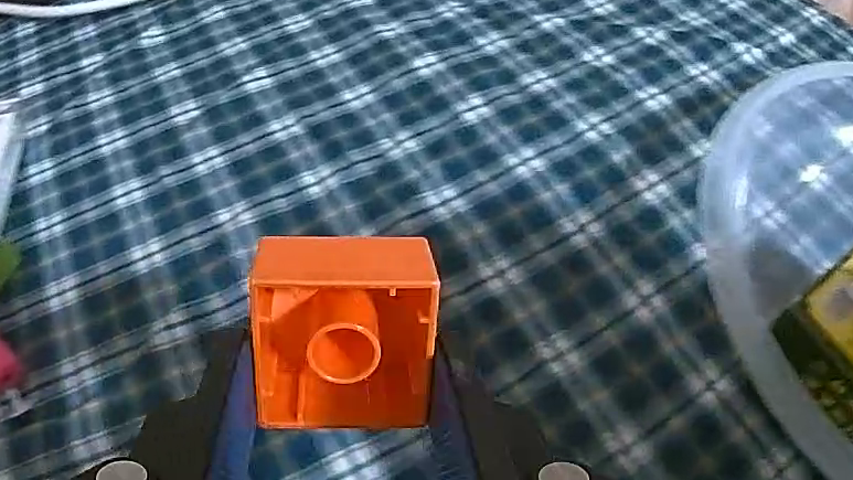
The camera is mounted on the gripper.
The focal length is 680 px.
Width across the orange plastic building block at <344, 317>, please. 1.2 in
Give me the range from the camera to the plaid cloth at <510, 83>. 12.1 in
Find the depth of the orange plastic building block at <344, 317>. 4.3 in
